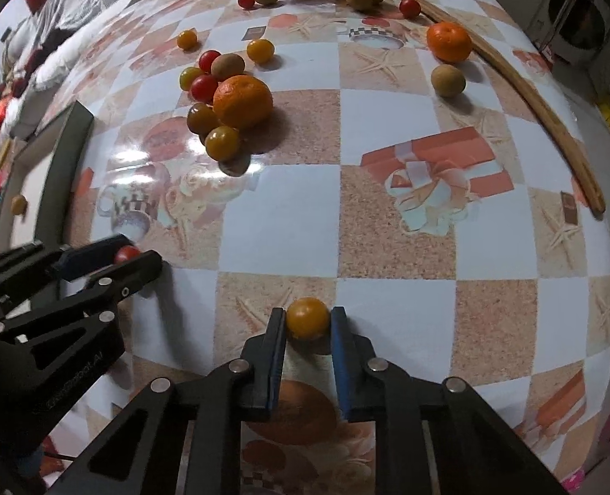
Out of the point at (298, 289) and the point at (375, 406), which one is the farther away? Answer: The point at (298, 289)
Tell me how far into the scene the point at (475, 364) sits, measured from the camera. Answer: 4.5 inches
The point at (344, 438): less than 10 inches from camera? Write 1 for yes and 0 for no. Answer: 1
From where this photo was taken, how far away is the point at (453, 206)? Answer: 5.2 inches
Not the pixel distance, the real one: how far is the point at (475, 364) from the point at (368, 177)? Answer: 4.9 inches
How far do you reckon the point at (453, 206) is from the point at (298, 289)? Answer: 4.0 inches
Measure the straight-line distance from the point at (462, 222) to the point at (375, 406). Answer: 4.5 inches
